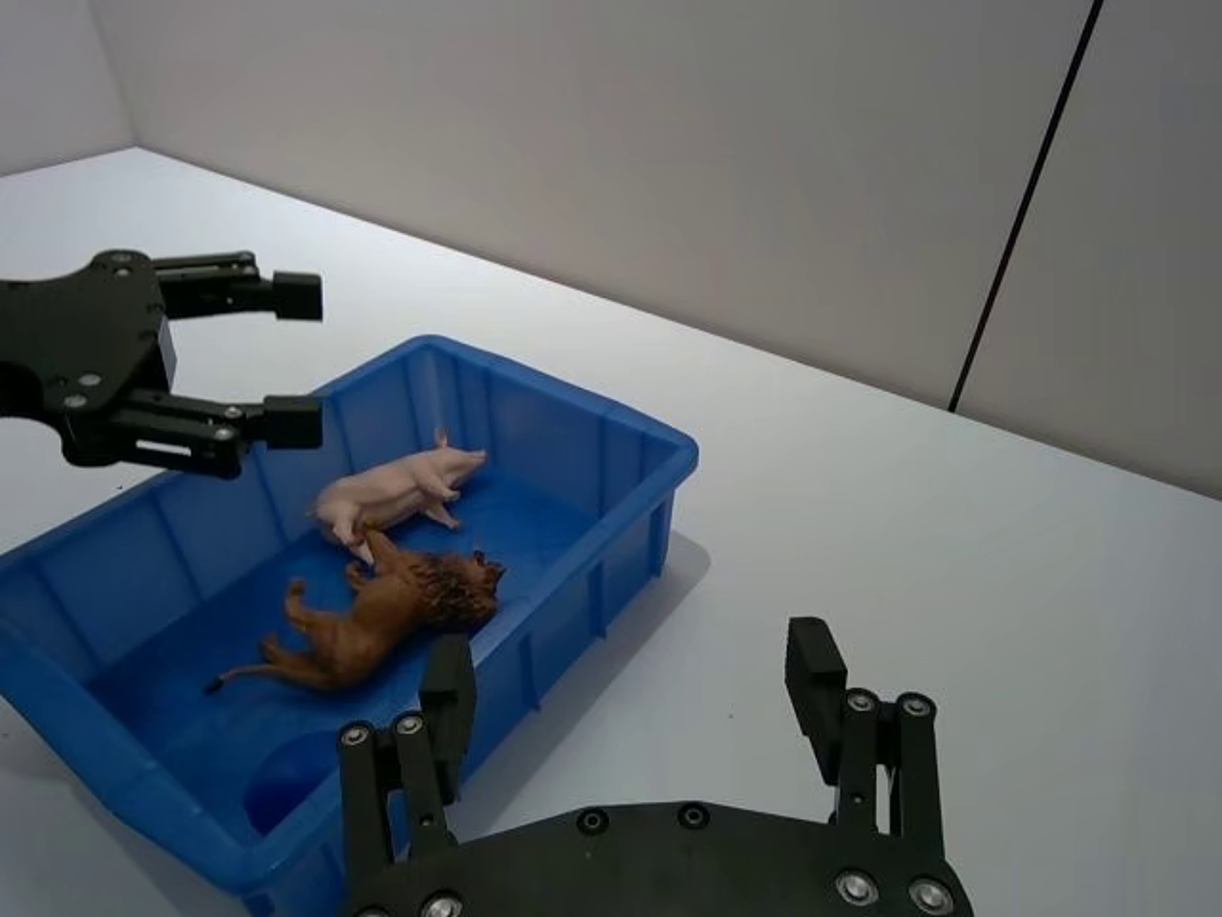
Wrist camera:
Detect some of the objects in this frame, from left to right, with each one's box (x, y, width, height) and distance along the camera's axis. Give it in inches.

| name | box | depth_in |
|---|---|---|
| blue plastic bin | [0, 336, 697, 581] | 12.3 |
| brown lion figurine | [204, 529, 300, 164] | 12.5 |
| pink pig figurine | [313, 430, 174, 135] | 14.5 |

